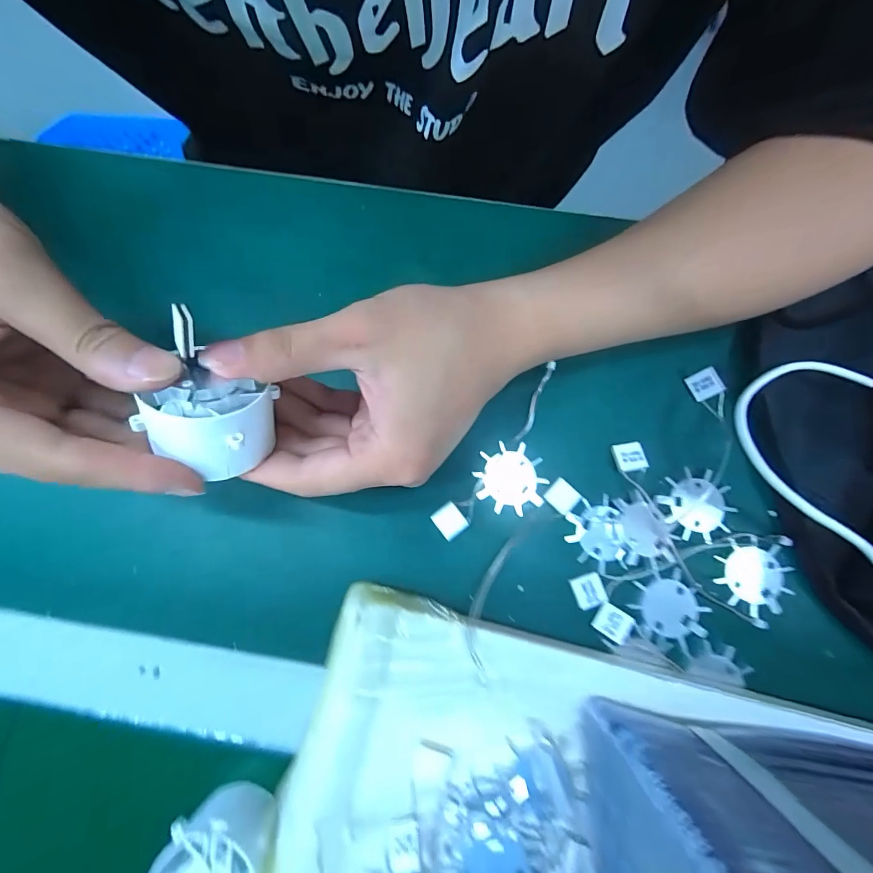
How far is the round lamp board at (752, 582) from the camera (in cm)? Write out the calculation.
Edges: (713, 581), (785, 581)
True size ~ 3.9 cm
Size in pixels = 785 - 713 = 72 px
Focal length ~ 420 px
Depth = focal length * true size / size in pixels = 420 * 3.9 / 72 = 22.8 cm
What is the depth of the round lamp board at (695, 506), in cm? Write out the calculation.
Edges: (656, 502), (725, 502)
True size ~ 3.9 cm
Size in pixels = 725 - 656 = 69 px
Depth = focal length * true size / size in pixels = 420 * 3.9 / 69 = 23.7 cm
